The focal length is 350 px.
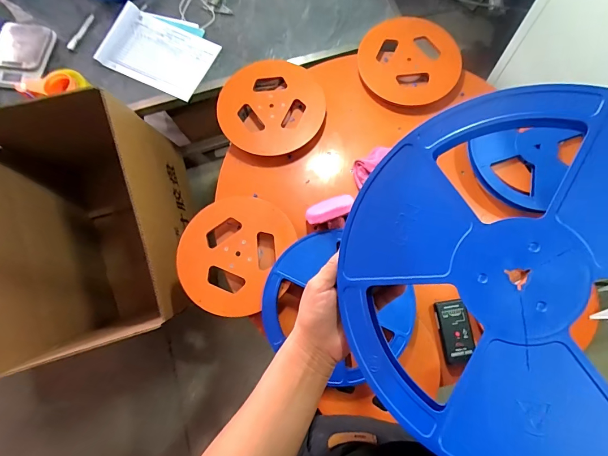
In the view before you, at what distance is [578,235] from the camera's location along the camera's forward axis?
25.8 centimetres

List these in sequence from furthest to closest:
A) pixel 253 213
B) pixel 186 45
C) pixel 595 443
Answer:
pixel 186 45, pixel 253 213, pixel 595 443

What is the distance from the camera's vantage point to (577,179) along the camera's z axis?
0.863ft

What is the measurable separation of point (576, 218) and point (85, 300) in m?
1.393

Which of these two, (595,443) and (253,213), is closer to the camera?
(595,443)

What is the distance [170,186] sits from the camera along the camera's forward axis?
109.2 cm

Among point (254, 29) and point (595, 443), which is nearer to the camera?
point (595, 443)

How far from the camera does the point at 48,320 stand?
117.1cm

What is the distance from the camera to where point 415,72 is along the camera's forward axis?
89.7cm

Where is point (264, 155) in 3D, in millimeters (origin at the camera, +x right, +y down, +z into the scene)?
(-93, -180, 875)

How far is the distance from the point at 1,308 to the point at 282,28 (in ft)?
3.591

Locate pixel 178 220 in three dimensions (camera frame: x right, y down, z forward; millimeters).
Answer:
(-366, -21, 1072)

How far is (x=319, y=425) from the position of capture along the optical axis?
472mm

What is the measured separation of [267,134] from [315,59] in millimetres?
282

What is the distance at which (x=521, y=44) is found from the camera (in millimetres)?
976

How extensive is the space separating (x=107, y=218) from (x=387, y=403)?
1.286 metres

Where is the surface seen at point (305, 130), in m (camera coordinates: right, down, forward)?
(0.008, -0.247, 0.888)

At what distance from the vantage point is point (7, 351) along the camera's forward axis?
110.7cm

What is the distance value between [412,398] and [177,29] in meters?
1.139

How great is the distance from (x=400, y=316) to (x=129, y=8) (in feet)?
3.714

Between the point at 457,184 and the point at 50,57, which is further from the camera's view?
the point at 50,57

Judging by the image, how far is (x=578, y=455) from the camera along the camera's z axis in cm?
24.1

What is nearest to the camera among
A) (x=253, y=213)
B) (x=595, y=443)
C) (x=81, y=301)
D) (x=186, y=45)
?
(x=595, y=443)
